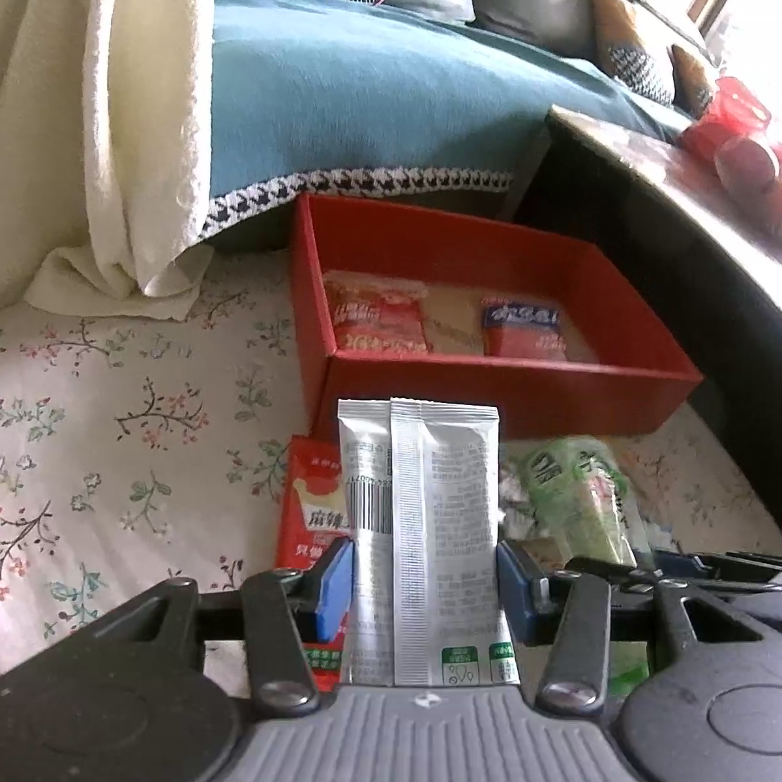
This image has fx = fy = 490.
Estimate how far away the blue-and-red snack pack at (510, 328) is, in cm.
40.4
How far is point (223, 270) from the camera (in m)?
0.34
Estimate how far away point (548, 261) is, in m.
0.43
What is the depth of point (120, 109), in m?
0.18
